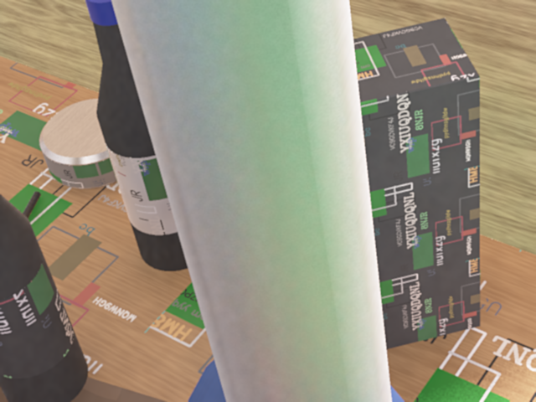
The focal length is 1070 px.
Next: depth of the point at x=521, y=180 minus depth of the point at x=315, y=252. Roughly is fine. 547 mm
Estimate how far the point at x=396, y=171 lies from the point at x=315, y=252 in the physical scene. Roughly is fine. 232 mm
Which one is more distant from the lens: the point at x=396, y=171 or the point at x=306, y=284? the point at x=396, y=171
Which is nearer in depth, the point at x=441, y=298 or the point at x=375, y=78? the point at x=375, y=78
What distance separates the point at x=112, y=131 from the camera? Roughly is fine. 721 mm
how far apart the point at x=441, y=298 and the point at x=306, y=284
Roughly is fine. 314 mm
